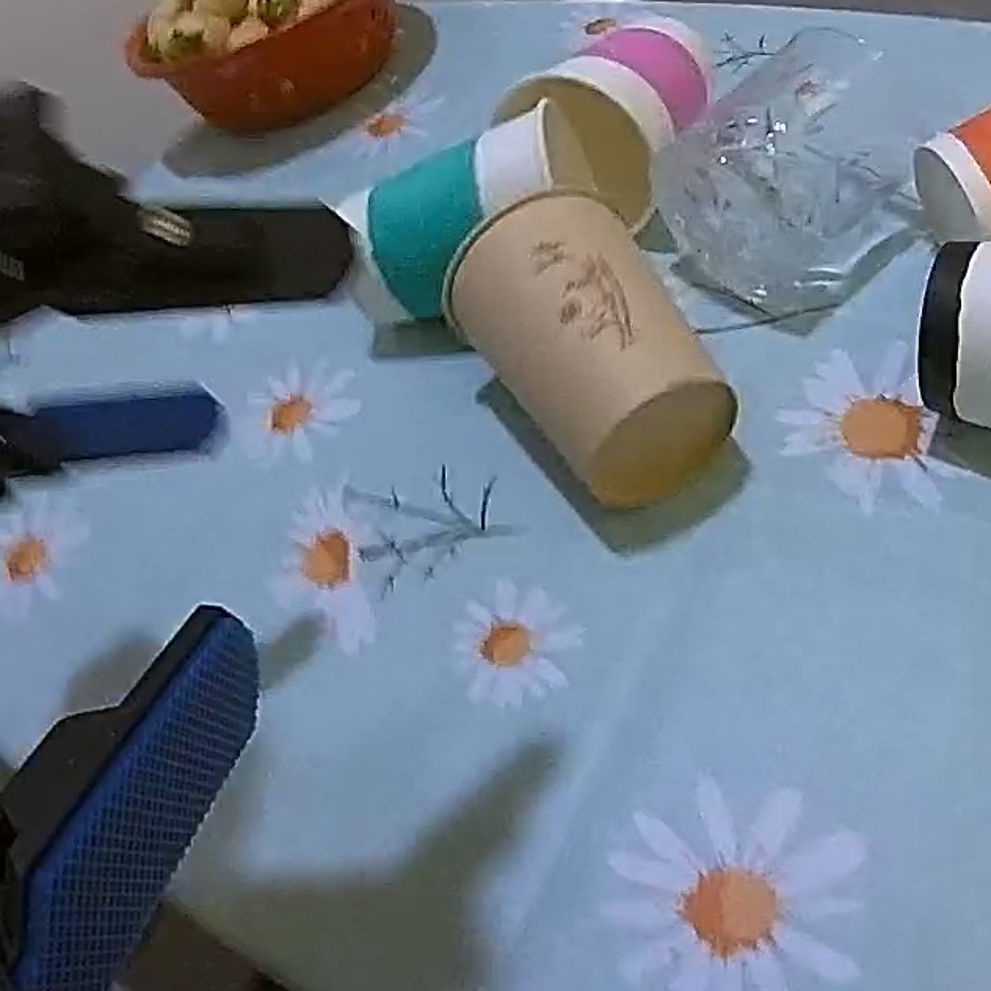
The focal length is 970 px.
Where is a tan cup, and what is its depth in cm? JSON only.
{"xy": [549, 294], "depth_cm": 28.7}
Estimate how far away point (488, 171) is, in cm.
33.2
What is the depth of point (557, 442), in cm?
28.7
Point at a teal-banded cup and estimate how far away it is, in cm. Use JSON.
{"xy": [419, 215], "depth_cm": 34.0}
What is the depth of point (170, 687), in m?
0.089
